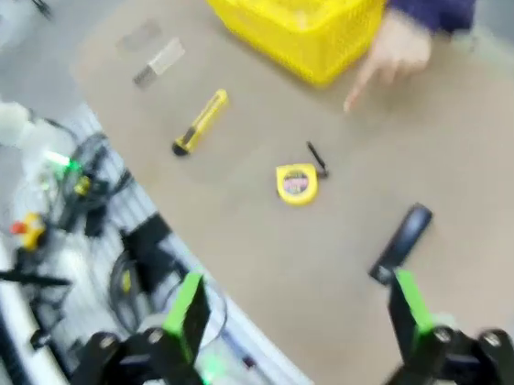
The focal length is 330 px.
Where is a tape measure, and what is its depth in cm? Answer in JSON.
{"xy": [298, 178], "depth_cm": 49.0}
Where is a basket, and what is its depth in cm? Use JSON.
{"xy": [306, 5], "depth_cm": 63.7}
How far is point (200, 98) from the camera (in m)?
0.603
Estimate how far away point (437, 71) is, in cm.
53.0
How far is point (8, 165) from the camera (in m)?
2.000
